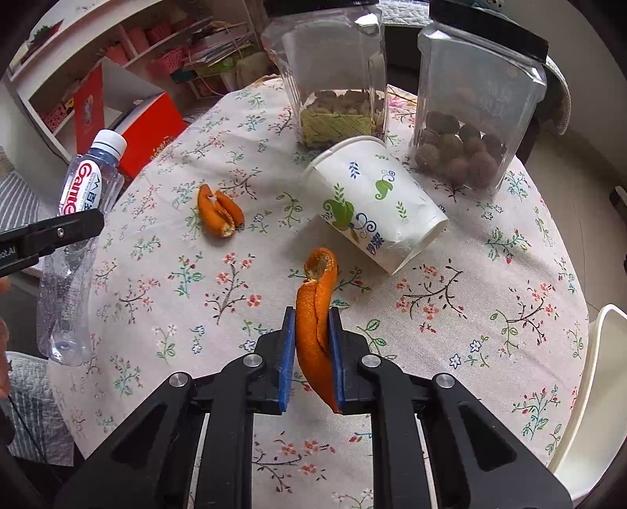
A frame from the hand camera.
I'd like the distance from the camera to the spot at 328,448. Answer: 11.8 centimeters
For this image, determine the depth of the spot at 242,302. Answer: 17.5 centimeters
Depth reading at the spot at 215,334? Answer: 16.7 centimeters
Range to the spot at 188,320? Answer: 17.6 centimeters
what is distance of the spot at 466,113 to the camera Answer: 12.3 centimeters
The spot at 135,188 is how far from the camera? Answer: 28.3 centimeters
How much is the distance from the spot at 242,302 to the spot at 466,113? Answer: 21.7 centimeters
